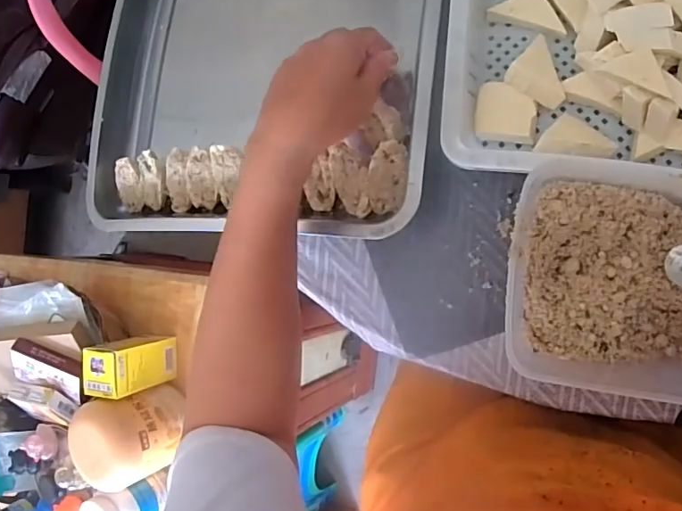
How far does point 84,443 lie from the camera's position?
548 mm

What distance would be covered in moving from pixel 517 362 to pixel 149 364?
0.451m

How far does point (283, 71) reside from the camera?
364 millimetres

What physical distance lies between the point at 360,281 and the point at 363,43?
19.6cm

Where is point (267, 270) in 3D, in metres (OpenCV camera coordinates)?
(-0.046, 0.008, 0.342)

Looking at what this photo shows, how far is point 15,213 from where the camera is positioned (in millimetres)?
1283

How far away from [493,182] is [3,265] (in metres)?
0.861

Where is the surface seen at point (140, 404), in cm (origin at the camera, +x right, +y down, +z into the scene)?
(-24.3, 16.2, 60.5)

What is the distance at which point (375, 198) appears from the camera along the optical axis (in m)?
0.434

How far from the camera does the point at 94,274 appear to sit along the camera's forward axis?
29.98 inches

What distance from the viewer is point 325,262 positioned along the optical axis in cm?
47.2

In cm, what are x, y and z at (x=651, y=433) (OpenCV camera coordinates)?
(25.9, 14.2, 38.8)

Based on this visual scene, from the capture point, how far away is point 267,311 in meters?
0.343

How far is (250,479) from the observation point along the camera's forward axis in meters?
0.283

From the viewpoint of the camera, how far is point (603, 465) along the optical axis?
1.089 feet
